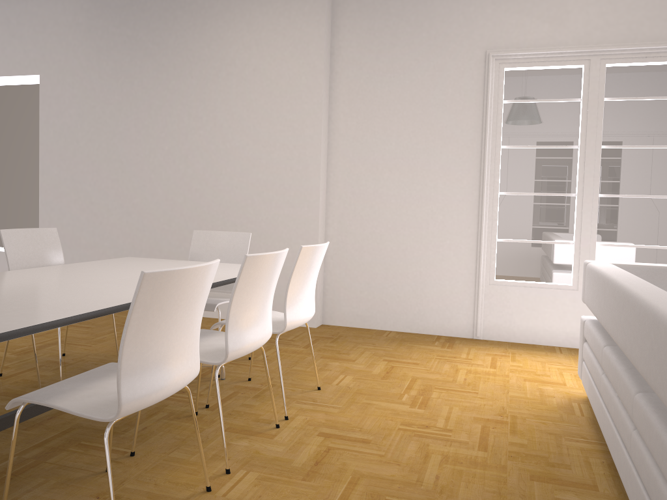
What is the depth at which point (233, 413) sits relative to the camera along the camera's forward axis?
10.3 feet

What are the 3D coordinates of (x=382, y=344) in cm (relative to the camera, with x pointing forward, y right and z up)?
(484, 41, -89)

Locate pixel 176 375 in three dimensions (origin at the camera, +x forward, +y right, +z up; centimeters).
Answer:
(202, -55, -48)

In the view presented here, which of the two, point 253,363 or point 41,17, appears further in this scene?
point 41,17

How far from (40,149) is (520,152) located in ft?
16.2

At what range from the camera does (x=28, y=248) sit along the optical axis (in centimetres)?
386

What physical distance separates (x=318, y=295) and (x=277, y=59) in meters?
2.24

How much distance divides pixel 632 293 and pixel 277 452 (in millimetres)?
1656

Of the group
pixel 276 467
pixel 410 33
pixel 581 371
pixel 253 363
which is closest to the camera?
pixel 276 467

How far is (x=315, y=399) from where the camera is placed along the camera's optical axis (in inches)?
134

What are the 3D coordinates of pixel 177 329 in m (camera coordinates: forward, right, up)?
(2.00, -0.54, -0.32)

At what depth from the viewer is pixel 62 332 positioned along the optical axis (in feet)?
16.1

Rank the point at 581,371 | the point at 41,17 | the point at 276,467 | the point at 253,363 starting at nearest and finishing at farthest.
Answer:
the point at 276,467 < the point at 581,371 < the point at 253,363 < the point at 41,17

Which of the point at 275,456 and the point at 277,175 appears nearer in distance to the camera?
the point at 275,456

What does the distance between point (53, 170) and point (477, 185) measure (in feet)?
14.5

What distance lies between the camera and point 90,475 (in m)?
2.38

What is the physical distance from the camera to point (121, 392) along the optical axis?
1.78 m

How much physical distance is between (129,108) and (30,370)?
3.04 metres

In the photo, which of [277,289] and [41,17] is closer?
[277,289]

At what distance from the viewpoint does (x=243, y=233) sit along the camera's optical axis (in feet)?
14.0

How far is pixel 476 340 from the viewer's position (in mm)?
5063

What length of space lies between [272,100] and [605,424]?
3.97m

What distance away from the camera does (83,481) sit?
7.64 ft
